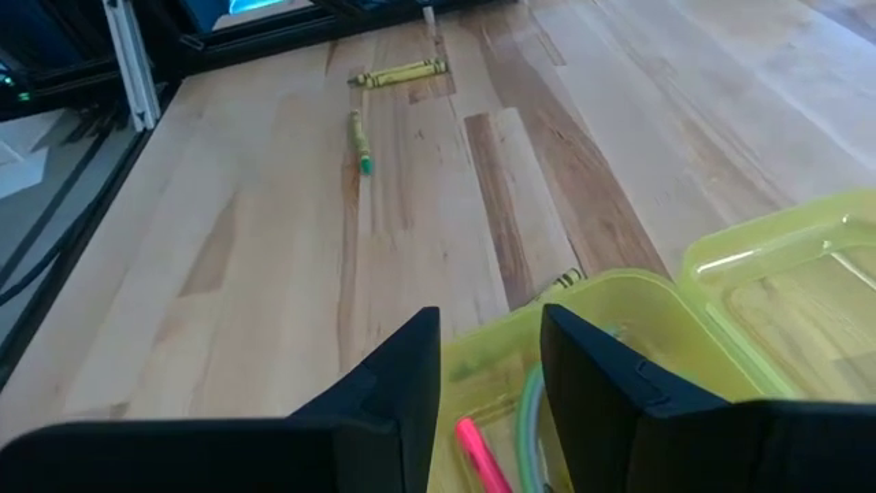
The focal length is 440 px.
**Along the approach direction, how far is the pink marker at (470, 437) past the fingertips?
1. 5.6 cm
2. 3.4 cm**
1

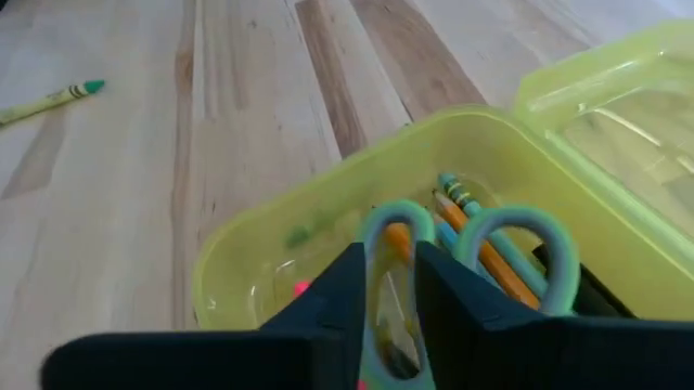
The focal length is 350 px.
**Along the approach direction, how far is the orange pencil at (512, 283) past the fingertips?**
1.1 cm

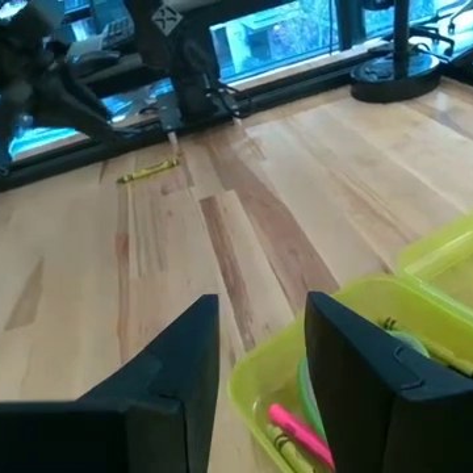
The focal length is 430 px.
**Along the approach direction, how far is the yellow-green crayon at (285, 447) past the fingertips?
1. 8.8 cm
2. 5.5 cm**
1

